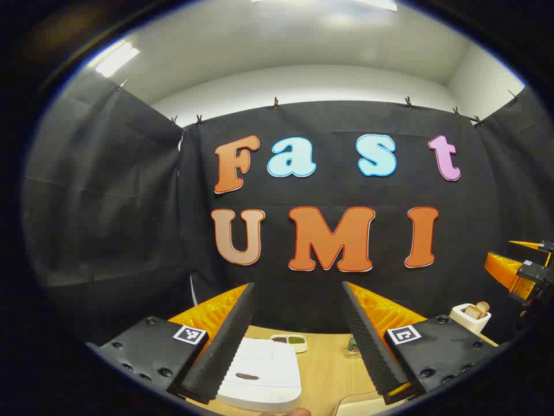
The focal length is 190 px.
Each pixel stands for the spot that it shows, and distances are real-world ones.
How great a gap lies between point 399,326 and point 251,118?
1210 millimetres

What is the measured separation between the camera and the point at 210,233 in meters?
1.045

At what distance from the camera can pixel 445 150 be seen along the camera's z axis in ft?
1.776

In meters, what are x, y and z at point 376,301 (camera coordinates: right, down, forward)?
(0.064, 0.071, 0.095)

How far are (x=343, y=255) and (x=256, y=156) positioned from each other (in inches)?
27.50

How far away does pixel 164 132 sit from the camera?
98.9cm

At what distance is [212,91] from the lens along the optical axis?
4.202 feet

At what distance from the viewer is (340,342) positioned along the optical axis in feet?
1.794

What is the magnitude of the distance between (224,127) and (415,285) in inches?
55.95

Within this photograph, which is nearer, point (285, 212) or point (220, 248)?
point (285, 212)

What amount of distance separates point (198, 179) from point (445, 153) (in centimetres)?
137.1

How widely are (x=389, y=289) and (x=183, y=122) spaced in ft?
6.058

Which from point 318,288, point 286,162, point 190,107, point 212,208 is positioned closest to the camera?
point 318,288

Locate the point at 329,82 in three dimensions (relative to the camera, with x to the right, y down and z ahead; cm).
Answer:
(38.2, -113.3, 110.3)

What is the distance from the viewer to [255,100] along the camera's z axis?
117.5 centimetres

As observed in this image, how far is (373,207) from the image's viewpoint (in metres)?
0.668

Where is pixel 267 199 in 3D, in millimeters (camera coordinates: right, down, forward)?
(-45, -45, 868)

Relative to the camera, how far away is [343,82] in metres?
1.081

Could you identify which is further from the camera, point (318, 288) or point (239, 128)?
point (239, 128)

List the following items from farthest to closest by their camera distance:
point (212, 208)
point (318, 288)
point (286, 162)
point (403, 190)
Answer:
point (212, 208)
point (286, 162)
point (318, 288)
point (403, 190)

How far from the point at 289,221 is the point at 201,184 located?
2.083ft

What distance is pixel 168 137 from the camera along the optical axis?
1.036 meters

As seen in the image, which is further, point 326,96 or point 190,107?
point 190,107
